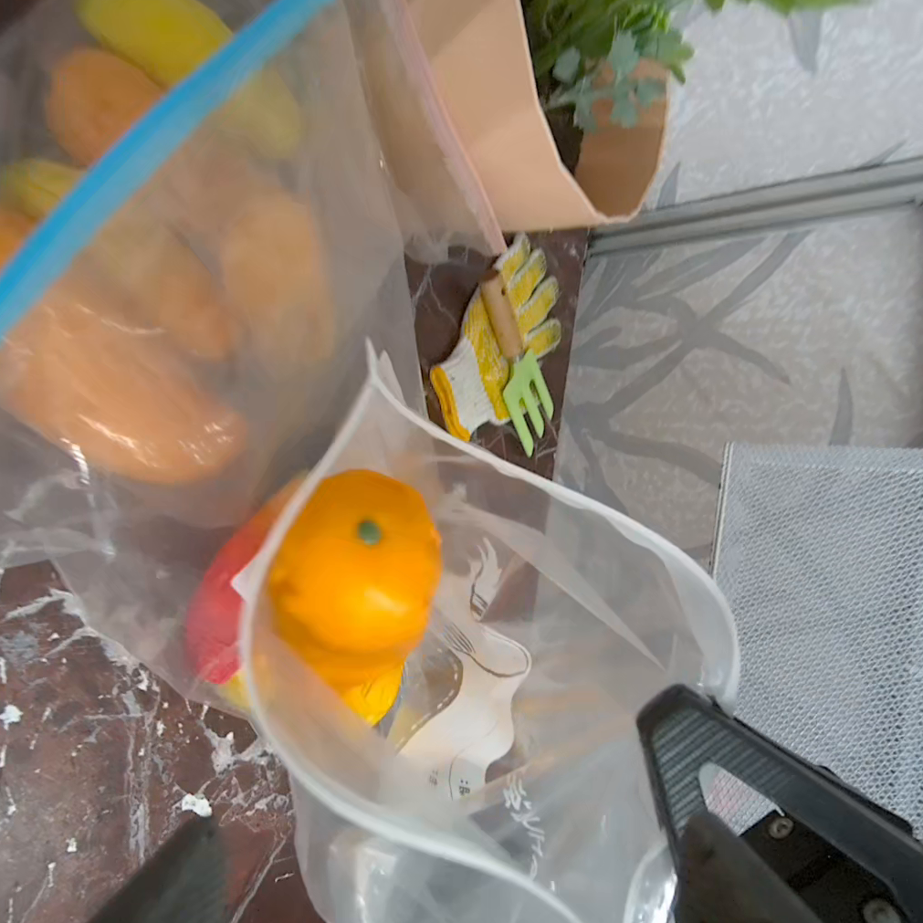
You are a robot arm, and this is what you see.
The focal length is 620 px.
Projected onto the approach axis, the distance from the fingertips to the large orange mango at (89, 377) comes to 7.7 inches.
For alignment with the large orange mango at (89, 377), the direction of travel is left.
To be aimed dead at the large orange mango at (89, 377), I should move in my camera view up.
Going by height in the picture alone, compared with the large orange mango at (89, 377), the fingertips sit lower.
